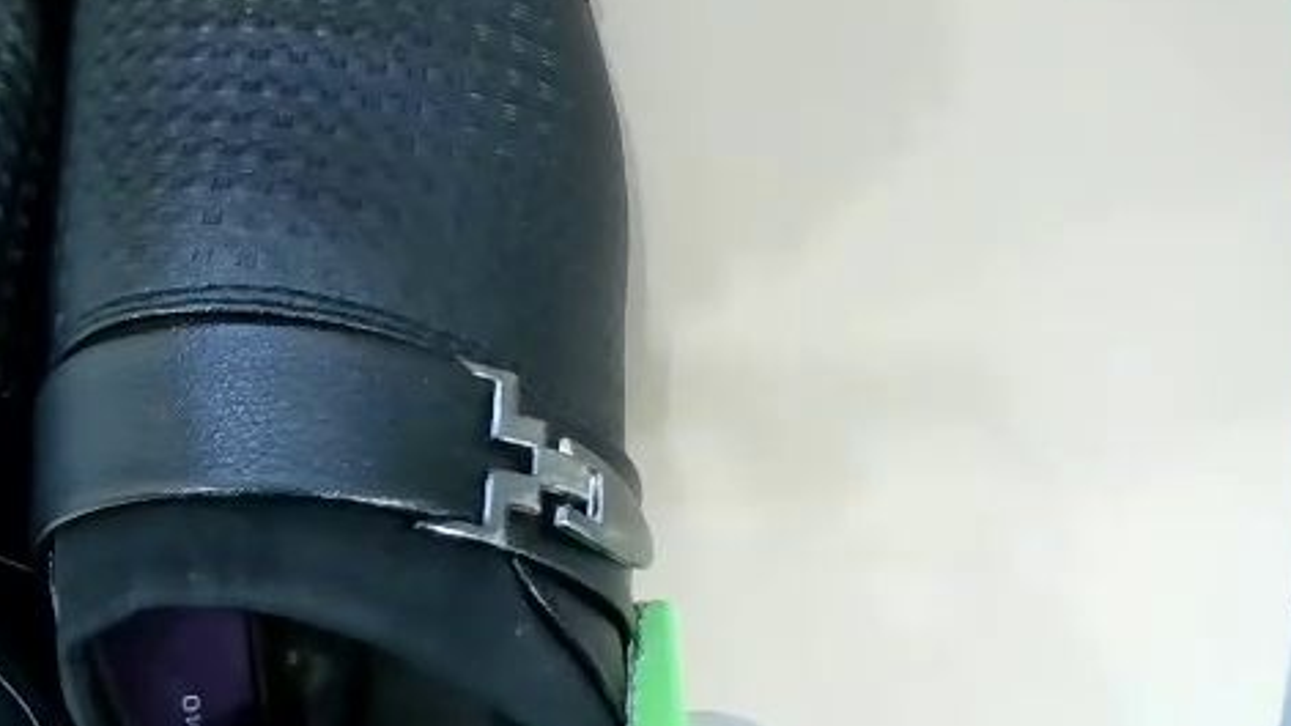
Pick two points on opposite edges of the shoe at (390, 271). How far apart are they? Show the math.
Actual size ≈ 8.0 cm
Edge pixels: (57, 290), (626, 258)
Size in pixels = √((626 − 57)² + (290 − 258)²) = 570 px
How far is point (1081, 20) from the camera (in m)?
0.17
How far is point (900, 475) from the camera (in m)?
0.19
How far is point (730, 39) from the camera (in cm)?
17.9
